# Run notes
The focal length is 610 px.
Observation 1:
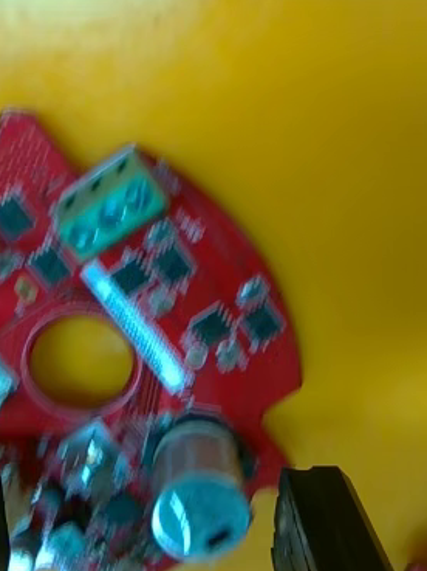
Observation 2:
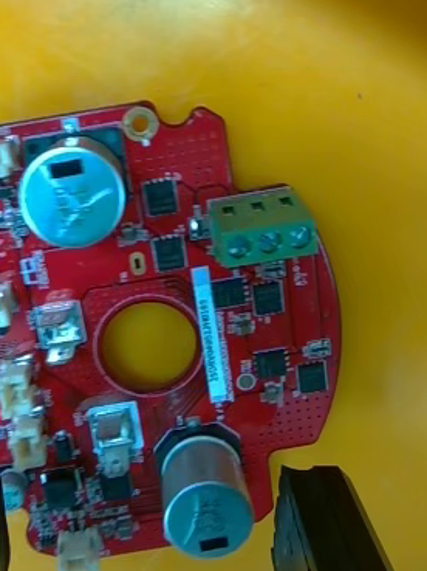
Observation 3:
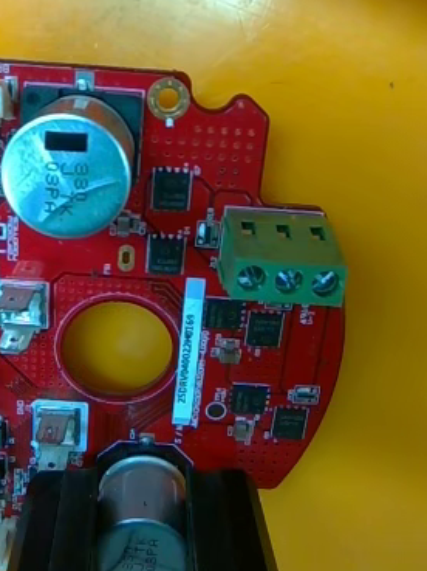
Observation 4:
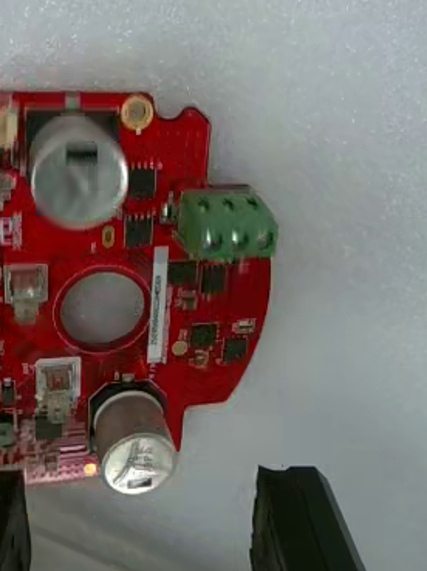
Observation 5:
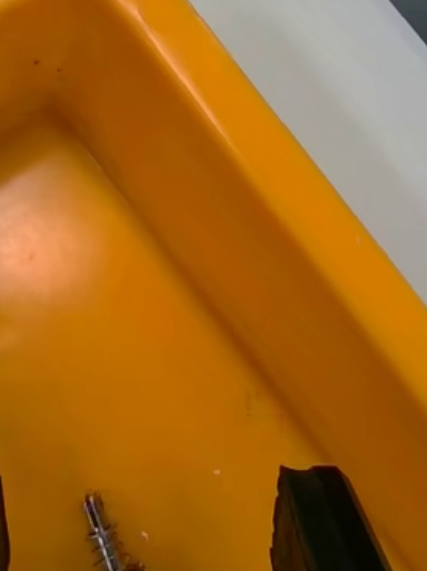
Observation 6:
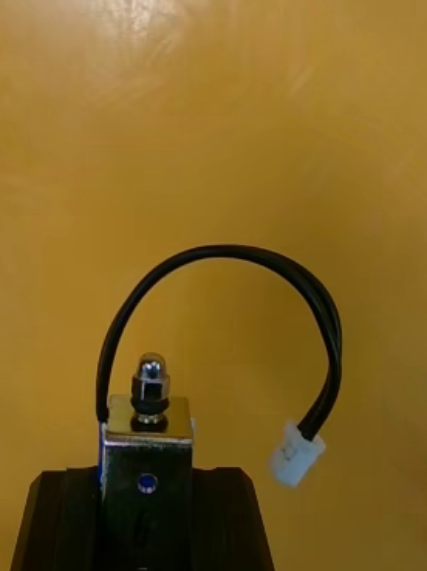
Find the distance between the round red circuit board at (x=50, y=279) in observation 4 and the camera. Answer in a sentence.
Measured from the camera, the round red circuit board at (x=50, y=279) in observation 4 is 12.4 cm away.
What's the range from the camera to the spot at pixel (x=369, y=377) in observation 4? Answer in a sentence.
Relative to the camera, the spot at pixel (x=369, y=377) in observation 4 sits at a depth of 16.3 cm.
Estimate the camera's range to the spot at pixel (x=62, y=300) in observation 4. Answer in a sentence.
From the lens, the spot at pixel (x=62, y=300) in observation 4 is about 12.8 cm away.
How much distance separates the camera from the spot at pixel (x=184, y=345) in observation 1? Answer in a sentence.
Measured from the camera, the spot at pixel (x=184, y=345) in observation 1 is 11.1 cm away.
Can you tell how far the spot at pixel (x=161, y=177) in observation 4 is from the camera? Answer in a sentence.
From where the picture was taken, the spot at pixel (x=161, y=177) in observation 4 is about 12.1 cm away.
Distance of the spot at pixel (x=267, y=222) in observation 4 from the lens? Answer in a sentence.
Measured from the camera, the spot at pixel (x=267, y=222) in observation 4 is 12.3 cm away.
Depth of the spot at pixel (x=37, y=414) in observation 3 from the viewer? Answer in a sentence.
The spot at pixel (x=37, y=414) in observation 3 lies at roughly 10.9 cm from the camera.
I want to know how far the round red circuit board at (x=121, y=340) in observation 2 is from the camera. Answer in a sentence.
The camera depth at the round red circuit board at (x=121, y=340) in observation 2 is 12.3 cm.
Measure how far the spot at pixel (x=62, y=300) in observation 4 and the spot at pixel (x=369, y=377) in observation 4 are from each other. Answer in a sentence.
The Euclidean distance from the spot at pixel (x=62, y=300) in observation 4 to the spot at pixel (x=369, y=377) in observation 4 measures 8.1 cm.
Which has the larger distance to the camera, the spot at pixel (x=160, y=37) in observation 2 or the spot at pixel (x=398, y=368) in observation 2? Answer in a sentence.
Given the spot at pixel (x=160, y=37) in observation 2 and the spot at pixel (x=398, y=368) in observation 2, the farther one from the lens is the spot at pixel (x=398, y=368) in observation 2.
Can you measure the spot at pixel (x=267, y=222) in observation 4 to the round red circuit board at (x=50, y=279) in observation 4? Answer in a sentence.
As the crow flies, the spot at pixel (x=267, y=222) in observation 4 to the round red circuit board at (x=50, y=279) in observation 4 is 4.6 cm.
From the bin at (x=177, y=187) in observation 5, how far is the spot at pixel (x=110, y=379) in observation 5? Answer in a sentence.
In the real scene, the bin at (x=177, y=187) in observation 5 and the spot at pixel (x=110, y=379) in observation 5 are separated by 6.0 cm, point to point.
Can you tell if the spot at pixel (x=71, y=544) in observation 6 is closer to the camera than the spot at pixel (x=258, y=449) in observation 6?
yes
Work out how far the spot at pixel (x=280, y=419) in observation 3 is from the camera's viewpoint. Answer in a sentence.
The z-distance from the camera to the spot at pixel (x=280, y=419) in observation 3 is 11.2 cm.
